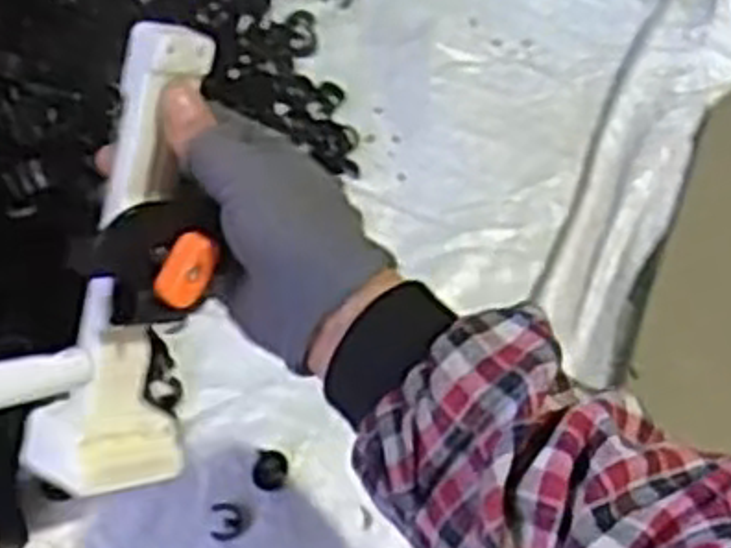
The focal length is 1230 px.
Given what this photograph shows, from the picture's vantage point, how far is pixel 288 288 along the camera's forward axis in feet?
1.616

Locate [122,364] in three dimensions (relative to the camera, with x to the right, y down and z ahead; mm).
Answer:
(-108, 40, 544)

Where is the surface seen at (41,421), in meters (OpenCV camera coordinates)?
(-0.142, 0.065, 0.533)

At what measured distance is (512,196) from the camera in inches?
29.41

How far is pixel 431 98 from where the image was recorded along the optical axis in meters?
0.775

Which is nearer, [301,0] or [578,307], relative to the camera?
[578,307]

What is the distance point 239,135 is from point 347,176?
22.4 centimetres

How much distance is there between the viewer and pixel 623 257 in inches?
28.46

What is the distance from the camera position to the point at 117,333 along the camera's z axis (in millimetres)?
535

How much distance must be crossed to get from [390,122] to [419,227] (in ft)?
0.246

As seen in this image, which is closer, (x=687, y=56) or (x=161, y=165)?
(x=161, y=165)

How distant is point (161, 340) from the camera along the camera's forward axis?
0.667 metres

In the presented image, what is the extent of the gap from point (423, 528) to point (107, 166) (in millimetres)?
201

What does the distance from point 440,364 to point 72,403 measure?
7.19 inches

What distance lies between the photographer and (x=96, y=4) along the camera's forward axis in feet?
2.399

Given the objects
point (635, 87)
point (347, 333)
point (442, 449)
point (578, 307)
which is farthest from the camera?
point (635, 87)

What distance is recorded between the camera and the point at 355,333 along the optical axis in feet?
1.601

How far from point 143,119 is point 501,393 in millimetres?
190

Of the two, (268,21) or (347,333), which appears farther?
(268,21)

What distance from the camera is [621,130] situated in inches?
30.24

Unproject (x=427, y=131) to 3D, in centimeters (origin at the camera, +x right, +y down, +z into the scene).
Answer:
(3.7, -8.7, 76.3)

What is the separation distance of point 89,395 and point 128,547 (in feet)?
0.407

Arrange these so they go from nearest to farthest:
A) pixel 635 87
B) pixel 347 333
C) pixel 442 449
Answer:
pixel 442 449 < pixel 347 333 < pixel 635 87
